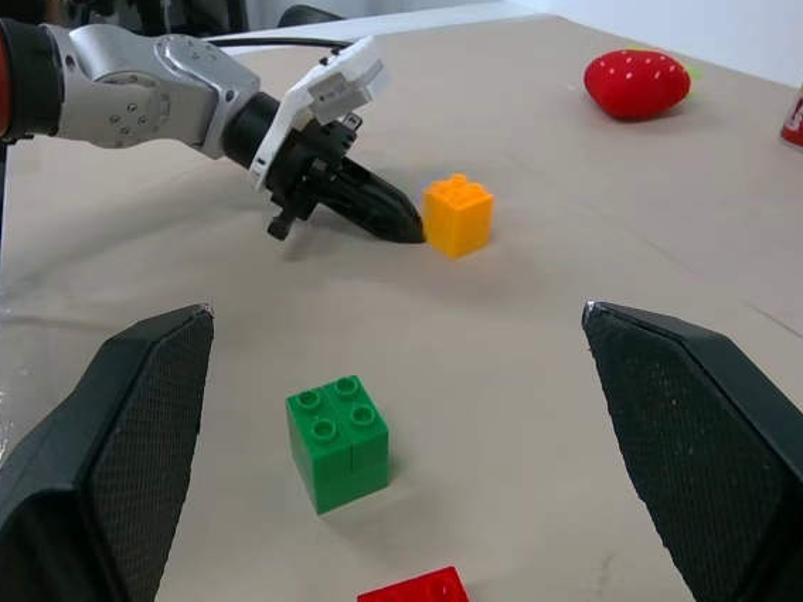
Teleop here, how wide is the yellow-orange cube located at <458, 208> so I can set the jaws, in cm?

4.1 centimetres, roughly.

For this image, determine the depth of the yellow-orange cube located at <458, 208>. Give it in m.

0.326 metres, roughly.

